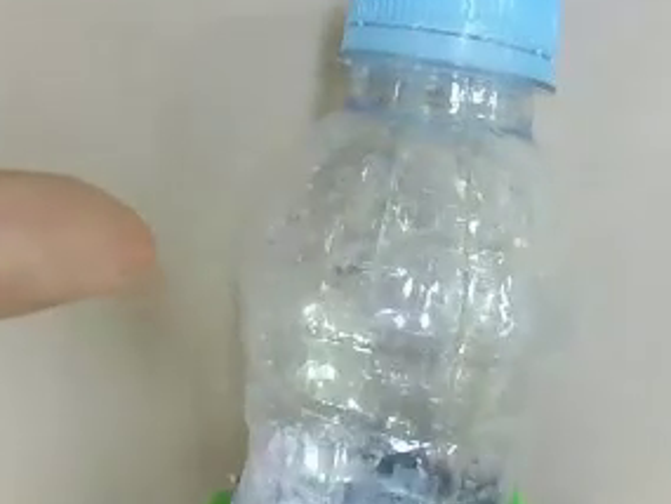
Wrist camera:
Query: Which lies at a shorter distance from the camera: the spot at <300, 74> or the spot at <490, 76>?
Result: the spot at <490, 76>
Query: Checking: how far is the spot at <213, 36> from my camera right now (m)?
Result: around 0.150 m
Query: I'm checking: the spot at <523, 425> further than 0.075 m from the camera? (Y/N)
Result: Y
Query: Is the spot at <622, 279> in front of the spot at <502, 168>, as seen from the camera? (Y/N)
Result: N
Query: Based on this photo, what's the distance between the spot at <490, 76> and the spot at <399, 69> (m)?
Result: around 0.013 m
